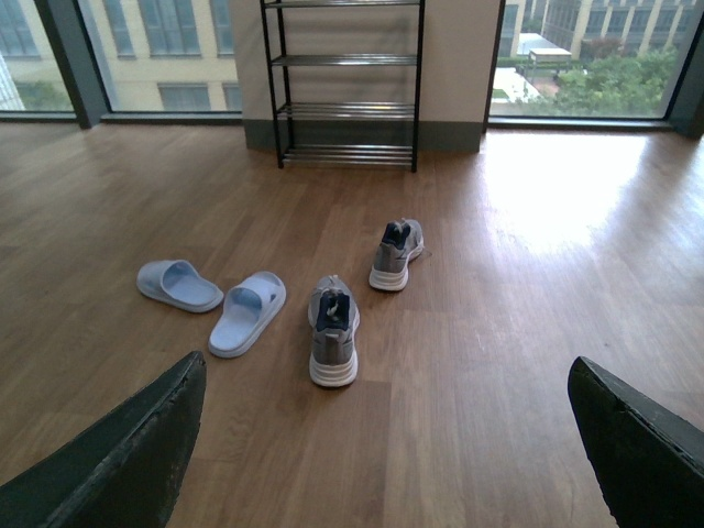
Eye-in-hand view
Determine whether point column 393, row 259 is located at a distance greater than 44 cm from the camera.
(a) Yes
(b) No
a
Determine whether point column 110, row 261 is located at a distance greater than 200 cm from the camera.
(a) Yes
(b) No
b
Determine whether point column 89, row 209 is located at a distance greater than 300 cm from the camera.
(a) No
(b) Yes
a
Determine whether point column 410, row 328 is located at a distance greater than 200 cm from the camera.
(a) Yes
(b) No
b
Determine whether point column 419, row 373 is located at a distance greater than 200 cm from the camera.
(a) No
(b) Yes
a
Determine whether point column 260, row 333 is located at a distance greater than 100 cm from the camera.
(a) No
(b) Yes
a
